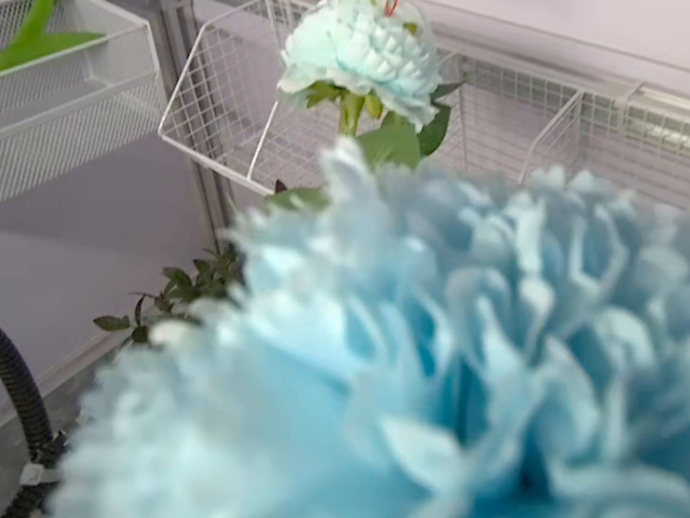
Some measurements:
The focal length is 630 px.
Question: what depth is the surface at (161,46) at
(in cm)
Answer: Its depth is about 81.7 cm.

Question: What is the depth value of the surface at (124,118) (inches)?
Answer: The depth is 25.5 in.

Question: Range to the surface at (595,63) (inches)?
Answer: Maybe 17.6 in.

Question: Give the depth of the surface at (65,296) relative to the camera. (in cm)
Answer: Around 85.0 cm.

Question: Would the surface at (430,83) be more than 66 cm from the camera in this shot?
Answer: nope

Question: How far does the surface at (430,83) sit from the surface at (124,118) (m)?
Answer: Roughly 0.422 m.

